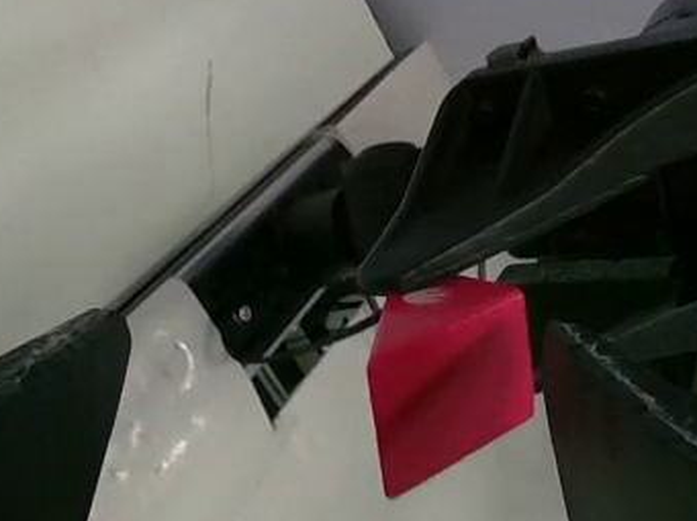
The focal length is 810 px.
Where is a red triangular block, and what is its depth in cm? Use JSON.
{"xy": [450, 368], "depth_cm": 15.7}
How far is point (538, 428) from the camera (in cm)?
82.0
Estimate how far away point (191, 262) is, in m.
0.511
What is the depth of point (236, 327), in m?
0.523
